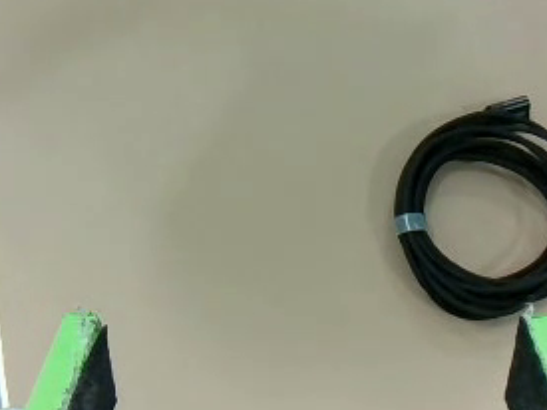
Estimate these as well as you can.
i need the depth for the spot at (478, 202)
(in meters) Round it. 0.44 metres.
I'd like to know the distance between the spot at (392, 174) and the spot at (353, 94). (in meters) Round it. 0.06 metres.
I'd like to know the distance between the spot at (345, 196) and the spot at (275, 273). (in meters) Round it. 0.07 metres.
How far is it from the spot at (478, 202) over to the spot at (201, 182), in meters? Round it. 0.17 metres.
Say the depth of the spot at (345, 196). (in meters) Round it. 0.44 metres.
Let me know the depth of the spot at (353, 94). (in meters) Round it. 0.46 metres.
